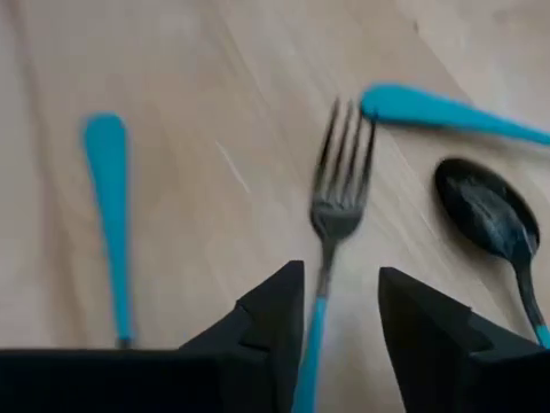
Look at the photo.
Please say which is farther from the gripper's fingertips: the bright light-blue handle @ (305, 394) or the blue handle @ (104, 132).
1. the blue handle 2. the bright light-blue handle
1
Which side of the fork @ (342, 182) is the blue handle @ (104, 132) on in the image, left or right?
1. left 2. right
1
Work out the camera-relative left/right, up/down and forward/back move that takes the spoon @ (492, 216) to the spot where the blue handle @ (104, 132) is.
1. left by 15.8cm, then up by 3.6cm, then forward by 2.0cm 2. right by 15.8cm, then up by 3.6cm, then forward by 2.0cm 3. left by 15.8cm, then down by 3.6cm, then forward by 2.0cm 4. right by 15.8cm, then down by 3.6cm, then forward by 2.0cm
1
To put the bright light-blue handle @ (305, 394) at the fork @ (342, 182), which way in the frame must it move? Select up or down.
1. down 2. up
2
